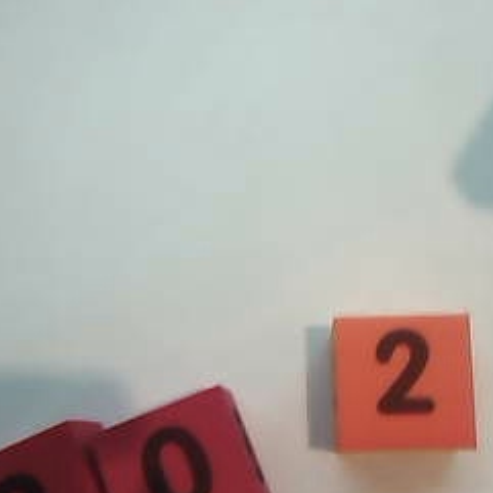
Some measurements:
Suppose the orange block at pixel (404, 373) gets towed away from the pinkish-red block at pixel (181, 471). Which side of the orange block at pixel (404, 373) is at the front, left or right?

right

Is the orange block at pixel (404, 373) closer to the right or left edge of the photo?

right

